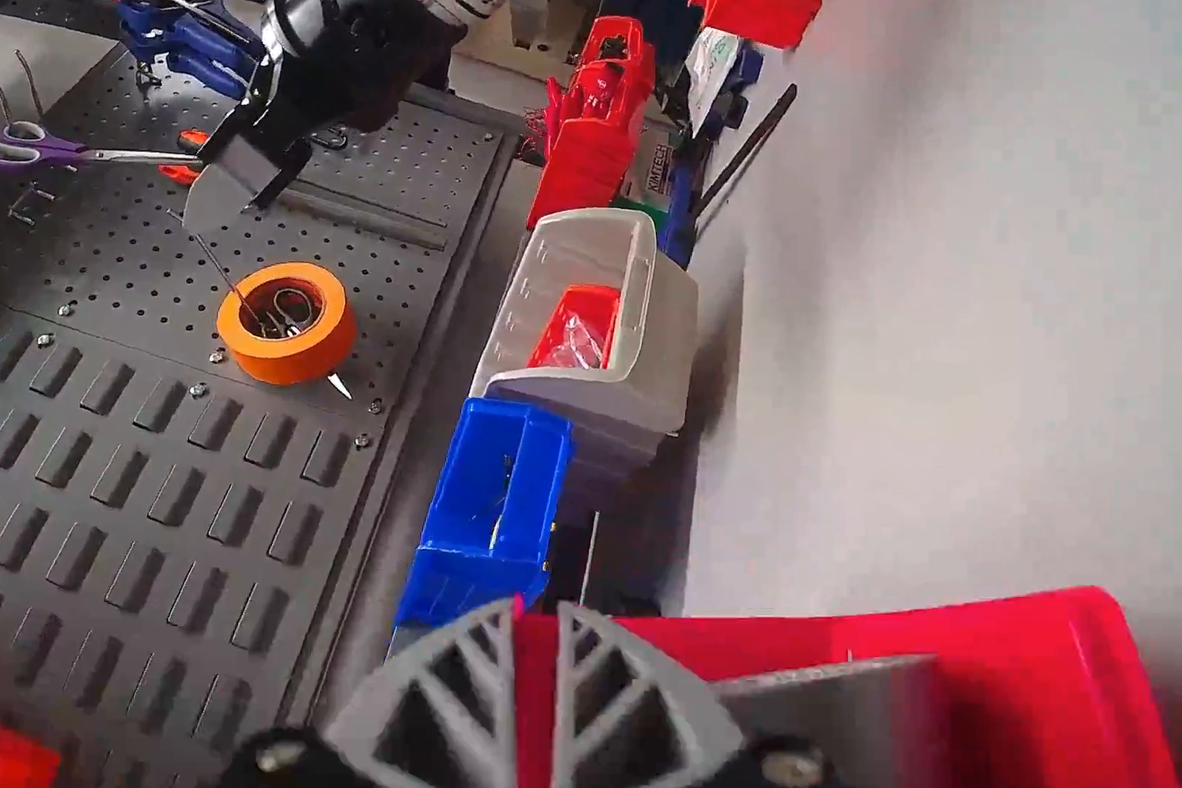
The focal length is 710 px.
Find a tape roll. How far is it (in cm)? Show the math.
Pixel: (299, 356)
Endpoints: (227, 347), (348, 303)
Size in the image = √((348 − 227)² + (347 − 303)²) = 129 px
Real size ≈ 11.0 cm
Depth = focal length × real size ÷ size in the image = 710 × 11.0 ÷ 129 = 60.5 cm
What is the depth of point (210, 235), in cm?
70.2
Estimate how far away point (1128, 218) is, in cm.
17.4
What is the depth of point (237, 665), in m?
0.514
